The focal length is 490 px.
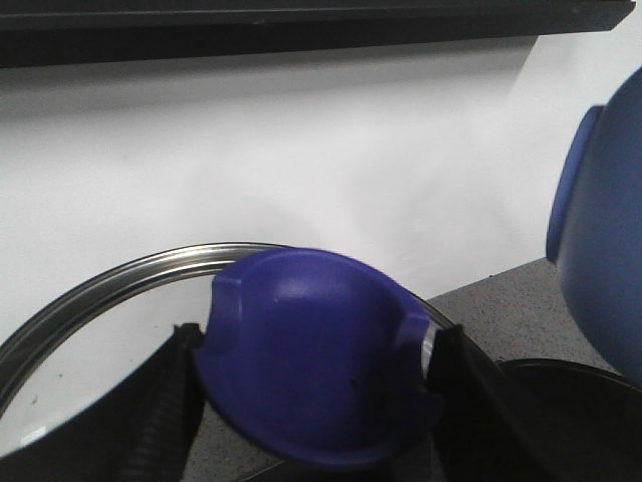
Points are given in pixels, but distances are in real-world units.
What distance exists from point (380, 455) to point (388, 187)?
366mm

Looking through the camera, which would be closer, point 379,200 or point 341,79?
point 341,79

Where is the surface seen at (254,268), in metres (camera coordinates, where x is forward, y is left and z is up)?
(0.129, 0.018, -0.012)

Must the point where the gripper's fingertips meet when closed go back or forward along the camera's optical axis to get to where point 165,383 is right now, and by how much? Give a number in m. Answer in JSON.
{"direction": "back", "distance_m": 0.032}

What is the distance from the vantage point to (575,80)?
1.687 feet

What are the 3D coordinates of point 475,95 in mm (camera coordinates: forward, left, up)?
(453, -141, 114)

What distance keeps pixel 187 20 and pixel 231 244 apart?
4.42 inches

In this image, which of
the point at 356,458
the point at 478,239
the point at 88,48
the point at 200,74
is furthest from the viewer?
the point at 478,239

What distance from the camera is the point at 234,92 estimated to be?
13.16 inches

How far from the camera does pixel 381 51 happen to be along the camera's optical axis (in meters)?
0.381

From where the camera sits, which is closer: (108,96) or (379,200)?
(108,96)

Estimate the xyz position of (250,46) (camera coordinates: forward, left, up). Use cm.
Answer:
(26.9, 3.9, 9.4)

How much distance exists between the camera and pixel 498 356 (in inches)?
19.70

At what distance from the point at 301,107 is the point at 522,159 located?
0.283 meters

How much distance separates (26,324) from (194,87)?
19.8 centimetres

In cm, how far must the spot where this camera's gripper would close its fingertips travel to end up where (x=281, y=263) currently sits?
3.0

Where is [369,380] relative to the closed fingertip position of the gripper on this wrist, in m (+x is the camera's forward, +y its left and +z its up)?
(0.000, -0.012, -0.004)

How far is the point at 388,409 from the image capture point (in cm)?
10.8

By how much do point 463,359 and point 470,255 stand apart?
0.500m

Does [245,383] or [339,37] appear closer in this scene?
[245,383]

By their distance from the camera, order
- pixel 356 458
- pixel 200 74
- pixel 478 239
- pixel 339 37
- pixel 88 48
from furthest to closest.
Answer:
pixel 478 239
pixel 200 74
pixel 339 37
pixel 88 48
pixel 356 458

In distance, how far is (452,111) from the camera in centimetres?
44.8

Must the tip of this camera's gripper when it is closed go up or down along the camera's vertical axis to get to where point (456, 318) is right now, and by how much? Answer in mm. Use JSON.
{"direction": "down", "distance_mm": 74}

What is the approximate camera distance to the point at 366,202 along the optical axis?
0.444 meters

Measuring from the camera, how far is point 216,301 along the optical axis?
0.120 metres

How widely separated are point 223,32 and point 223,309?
0.179 meters

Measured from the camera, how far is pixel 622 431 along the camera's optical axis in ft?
1.131
